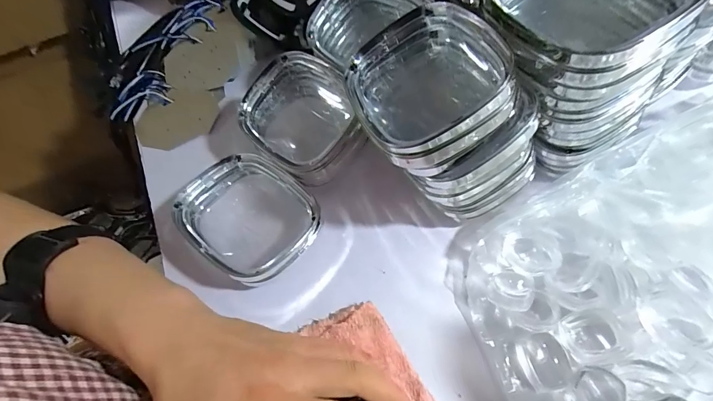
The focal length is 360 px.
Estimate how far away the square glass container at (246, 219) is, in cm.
33.4
